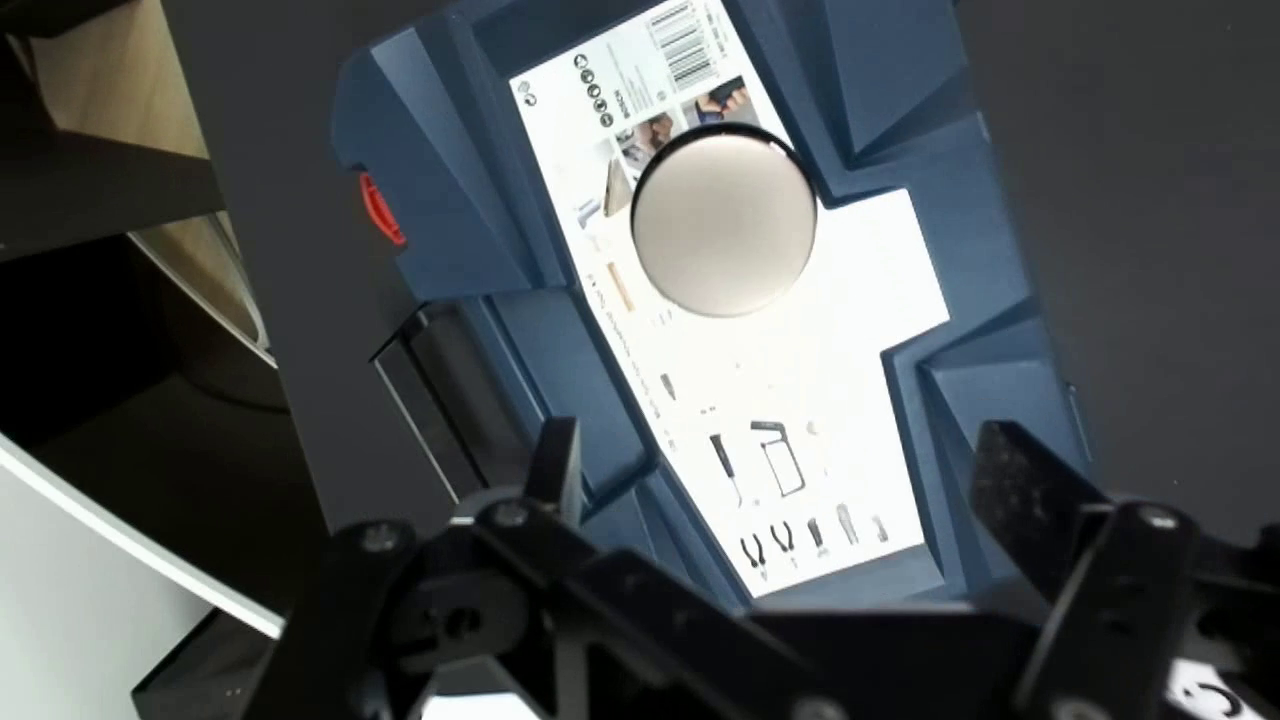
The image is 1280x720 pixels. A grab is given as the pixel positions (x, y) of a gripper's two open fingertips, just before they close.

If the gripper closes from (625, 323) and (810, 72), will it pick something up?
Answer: Yes

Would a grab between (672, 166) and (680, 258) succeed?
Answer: No

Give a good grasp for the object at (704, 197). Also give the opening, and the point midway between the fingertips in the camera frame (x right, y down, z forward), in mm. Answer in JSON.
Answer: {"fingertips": [[600, 224], [844, 197]], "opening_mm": 68, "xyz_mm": [21, -42, 204]}

